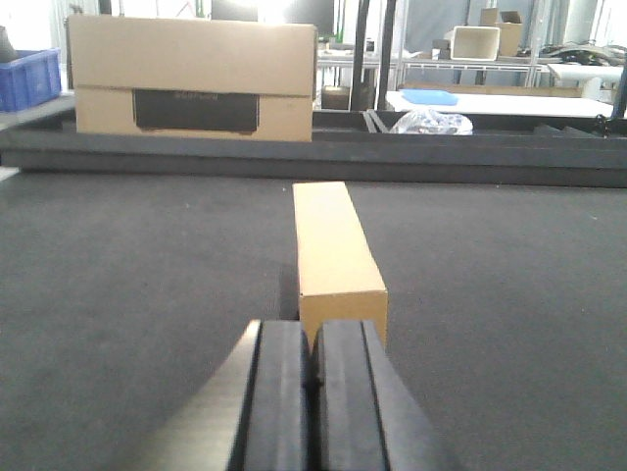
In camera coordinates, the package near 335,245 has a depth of 36.7 cm.
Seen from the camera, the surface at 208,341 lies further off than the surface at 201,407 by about 40.3 cm.
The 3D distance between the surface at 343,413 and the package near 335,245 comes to 28.2 cm.
